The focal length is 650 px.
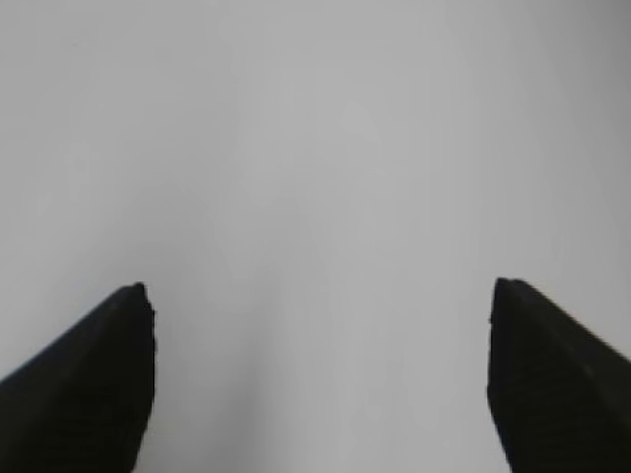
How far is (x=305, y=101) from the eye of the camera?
1.515ft

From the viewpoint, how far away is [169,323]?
1.180 feet

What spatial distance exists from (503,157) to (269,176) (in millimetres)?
177

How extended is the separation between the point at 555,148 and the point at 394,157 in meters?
0.13

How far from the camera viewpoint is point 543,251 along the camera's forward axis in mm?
436

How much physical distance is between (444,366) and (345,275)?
0.255 ft

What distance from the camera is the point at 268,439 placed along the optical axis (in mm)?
340

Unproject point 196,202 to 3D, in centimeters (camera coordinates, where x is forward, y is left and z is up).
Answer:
(40.1, 7.4, 2.1)

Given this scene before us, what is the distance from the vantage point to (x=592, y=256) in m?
0.44

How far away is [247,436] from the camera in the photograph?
1.112 ft

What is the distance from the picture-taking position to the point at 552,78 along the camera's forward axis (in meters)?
0.53

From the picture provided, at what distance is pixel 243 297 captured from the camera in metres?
0.38

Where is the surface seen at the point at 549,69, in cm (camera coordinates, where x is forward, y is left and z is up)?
(53.3, -19.6, 14.0)

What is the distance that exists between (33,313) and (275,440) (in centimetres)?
14.2

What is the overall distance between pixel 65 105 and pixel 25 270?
0.391 feet

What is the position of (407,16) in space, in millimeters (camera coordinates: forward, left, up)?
(531, -77, 184)

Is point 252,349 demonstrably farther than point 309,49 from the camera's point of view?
No

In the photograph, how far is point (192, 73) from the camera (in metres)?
0.45

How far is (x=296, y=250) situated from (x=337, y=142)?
93 mm
